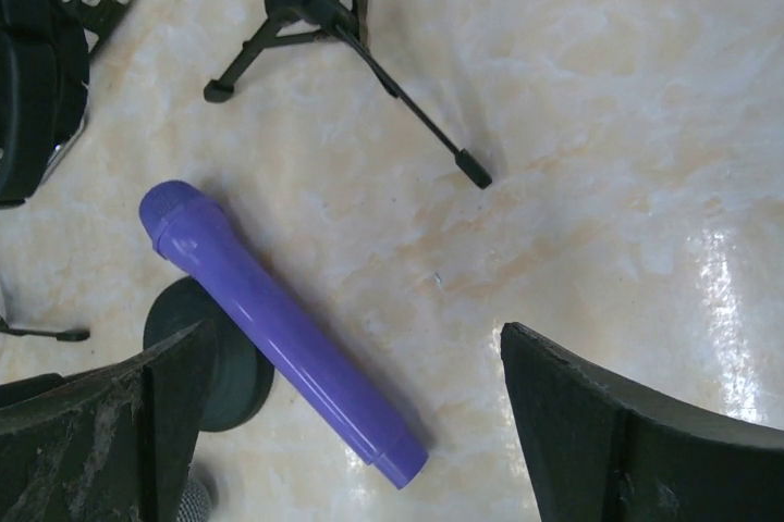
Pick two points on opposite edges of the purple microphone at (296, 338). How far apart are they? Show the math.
Real size ≈ 22.8 cm
Endpoints: (150, 190), (421, 465)
Size in the image = √((421 − 150)² + (465 − 190)²) = 386 px
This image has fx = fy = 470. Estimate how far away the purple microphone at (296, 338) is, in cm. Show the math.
Distance = focal length × real size / size in the image = 470 × 22.8 / 386 = 27.8 cm
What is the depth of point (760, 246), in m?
0.197
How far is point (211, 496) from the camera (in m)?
0.338
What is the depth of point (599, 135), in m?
0.222
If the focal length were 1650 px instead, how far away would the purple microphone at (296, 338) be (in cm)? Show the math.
Distance = focal length × real size / size in the image = 1650 × 22.8 / 386 = 97.5 cm
